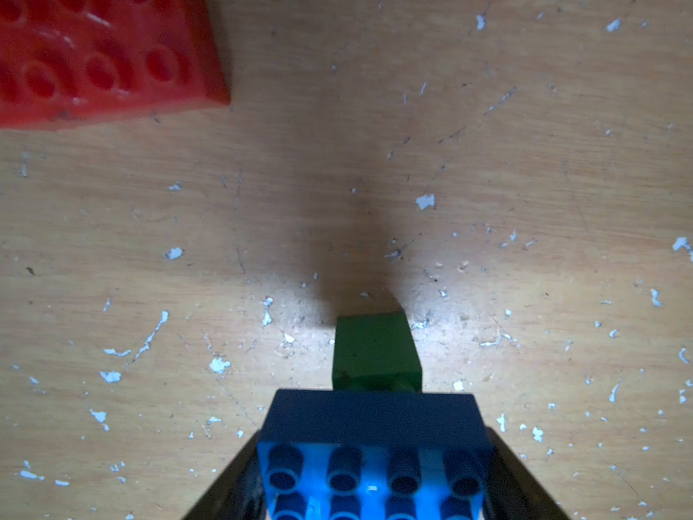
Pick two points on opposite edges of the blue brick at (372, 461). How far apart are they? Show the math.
Actual span ≈ 6.1 cm
Opposite edges: (259, 458), (487, 466)
Span in the image = √((487 - 259)² + (466 - 458)²) = 228 px
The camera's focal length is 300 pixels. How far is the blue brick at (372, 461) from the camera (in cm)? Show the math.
Depth = focal length × actual span / span in the image = 300 × 6.1 / 228 = 8.0 cm
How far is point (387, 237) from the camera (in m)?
0.12
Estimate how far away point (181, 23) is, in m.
0.08
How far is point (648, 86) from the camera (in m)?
0.11
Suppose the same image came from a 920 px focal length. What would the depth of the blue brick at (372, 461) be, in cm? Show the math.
Depth = focal length × actual span / span in the image = 920 × 6.1 / 228 = 24.6 cm
